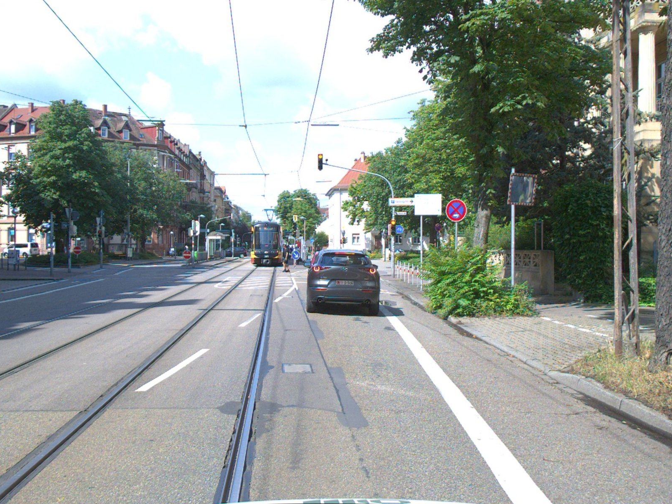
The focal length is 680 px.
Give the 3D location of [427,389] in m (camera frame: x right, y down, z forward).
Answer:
(1.04, 1.48, 7.74)

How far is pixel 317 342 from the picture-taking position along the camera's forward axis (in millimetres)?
11312

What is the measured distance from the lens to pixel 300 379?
793cm

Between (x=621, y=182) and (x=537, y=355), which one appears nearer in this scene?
(x=621, y=182)

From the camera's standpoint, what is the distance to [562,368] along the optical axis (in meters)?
9.24

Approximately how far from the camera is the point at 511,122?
19.6 m

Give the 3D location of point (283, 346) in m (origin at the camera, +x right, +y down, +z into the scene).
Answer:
(-0.82, 1.42, 10.69)

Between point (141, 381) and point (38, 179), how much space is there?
57.7 m

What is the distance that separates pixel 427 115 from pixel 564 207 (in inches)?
1084

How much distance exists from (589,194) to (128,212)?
5728cm

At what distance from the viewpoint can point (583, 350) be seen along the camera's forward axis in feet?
34.8

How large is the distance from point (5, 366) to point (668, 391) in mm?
7919

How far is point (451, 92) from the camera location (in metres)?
17.0

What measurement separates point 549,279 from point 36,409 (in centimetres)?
1861

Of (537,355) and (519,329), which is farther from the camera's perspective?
(519,329)

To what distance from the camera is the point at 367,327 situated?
45.1ft

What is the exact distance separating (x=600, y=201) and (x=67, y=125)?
51.3 meters

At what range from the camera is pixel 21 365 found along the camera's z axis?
874 centimetres

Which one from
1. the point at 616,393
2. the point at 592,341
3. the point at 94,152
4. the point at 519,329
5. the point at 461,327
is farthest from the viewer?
the point at 94,152

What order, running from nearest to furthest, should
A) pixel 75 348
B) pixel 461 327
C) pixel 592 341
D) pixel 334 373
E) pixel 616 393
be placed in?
pixel 616 393 → pixel 334 373 → pixel 75 348 → pixel 592 341 → pixel 461 327

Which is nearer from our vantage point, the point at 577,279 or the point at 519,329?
the point at 519,329

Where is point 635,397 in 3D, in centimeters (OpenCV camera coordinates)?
(314, 145, 720)

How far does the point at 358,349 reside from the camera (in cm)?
1064
